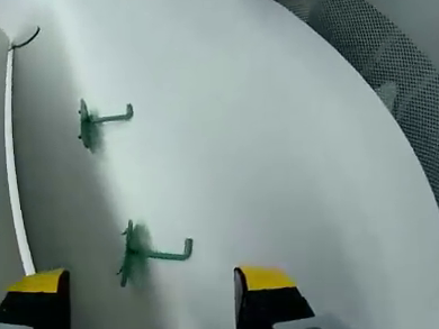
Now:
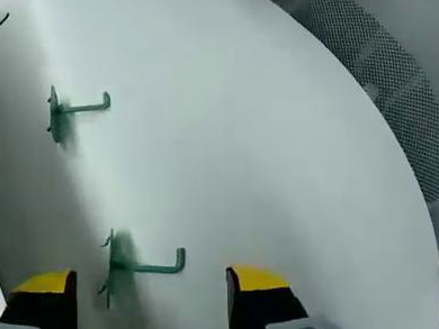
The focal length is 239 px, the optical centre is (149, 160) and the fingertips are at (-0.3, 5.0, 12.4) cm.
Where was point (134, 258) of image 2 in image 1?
[148, 245]
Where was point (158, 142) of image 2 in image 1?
[174, 146]
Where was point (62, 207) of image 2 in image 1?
[90, 202]
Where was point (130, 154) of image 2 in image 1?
[149, 157]
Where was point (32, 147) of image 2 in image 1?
[64, 152]
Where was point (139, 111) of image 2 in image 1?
[160, 118]
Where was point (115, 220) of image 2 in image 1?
[134, 213]
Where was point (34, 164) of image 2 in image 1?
[67, 166]
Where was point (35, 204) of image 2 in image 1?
[67, 200]
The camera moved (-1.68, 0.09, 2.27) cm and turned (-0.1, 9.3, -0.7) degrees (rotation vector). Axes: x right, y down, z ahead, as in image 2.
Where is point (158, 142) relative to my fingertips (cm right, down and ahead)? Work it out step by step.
Match in image 1: (174, 146)
Lens distortion: small
Without the rotation = (174, 146) rotated by (0.1, -9.3, 0.7) degrees = (135, 146)
Disparity in x = 135 - 158 = -23 px
Pixels from centre = 135 - 149 = -14 px
Depth = (focal length * move right - pixels from centre * move ahead) / disparity = (239 * (-1.68) - (-14) * 2.27) / (-23) = (-401.52 - (-31.78)) / (-23) = -369.74 / (-23) = 16.1 cm
Right of the camera = (x - centre x) * depth / focal length = (158 - 149) * 16.1 / 239 = 0.6 cm
Down from the camera = (y - centre y) * depth / focal length = (142 - 160) * 16.1 / 239 = -1.2 cm
From the fingertips = (right, down, depth) - fingertips = (0.6, -1.2, 16.1) - (-0.3, 5.0, 12.4) = (0.9, -6.2, 3.7) cm
Between the fingers? no
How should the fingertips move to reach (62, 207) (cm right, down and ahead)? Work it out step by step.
Match in image 1: (90, 202)
Lens distortion: too large to triangulate
Estimated depth: about 14.5 cm
Right of the camera: about -5.6 cm
Down from the camera: about 3.0 cm
From the fingertips = (right, down, depth) - fingertips = (-5.6, 3.0, 14.5) - (-0.3, 5.0, 12.4) = (-5.3, -2.0, 2.1) cm
Between the fingers? no
